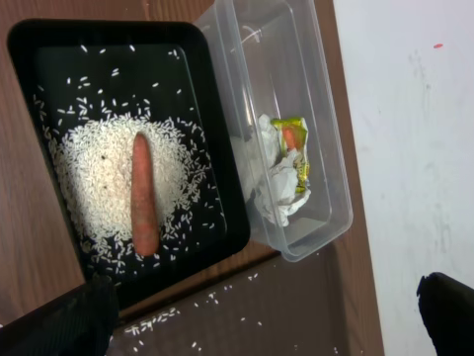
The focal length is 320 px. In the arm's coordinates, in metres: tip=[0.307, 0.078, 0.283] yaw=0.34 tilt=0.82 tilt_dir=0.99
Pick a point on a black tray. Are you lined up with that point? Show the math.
Black tray: pixel (51, 58)
Where the gripper would land if it went straight down: (75, 210)
Offset right in the image ≈ -0.022 m
Offset up in the image ≈ 0.146 m
Image right, in the arm's axes = (cos(yaw), sin(yaw)) = (cos(0.34), sin(0.34)) = (0.943, 0.333)
Image up, in the arm's axes = (-sin(yaw), cos(yaw)) = (-0.333, 0.943)
Move = offset right × image right + offset up × image up = -0.022 × (0.943, 0.333) + 0.146 × (-0.333, 0.943) = (-0.069, 0.130) m
Target = tip + move = (0.307, 0.078) + (-0.069, 0.130) = (0.238, 0.208) m
Distance to move = √((-0.069)² + 0.130²) = 0.147 m
Lined up (within 0.02 m)? 0.147 ≥ 0.02, so no
